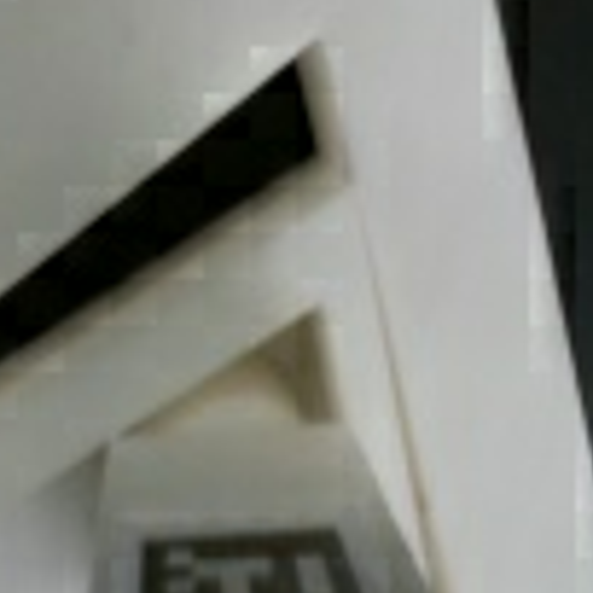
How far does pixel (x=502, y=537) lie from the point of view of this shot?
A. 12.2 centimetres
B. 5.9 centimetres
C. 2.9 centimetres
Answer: A. 12.2 centimetres
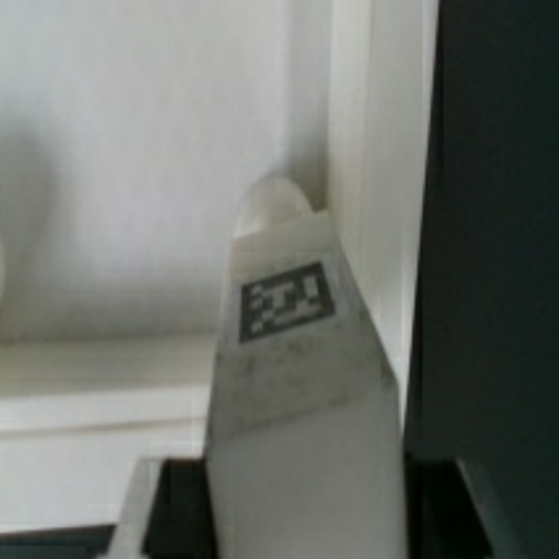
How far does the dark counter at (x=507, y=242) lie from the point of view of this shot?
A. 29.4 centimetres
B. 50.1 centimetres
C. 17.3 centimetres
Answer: C. 17.3 centimetres
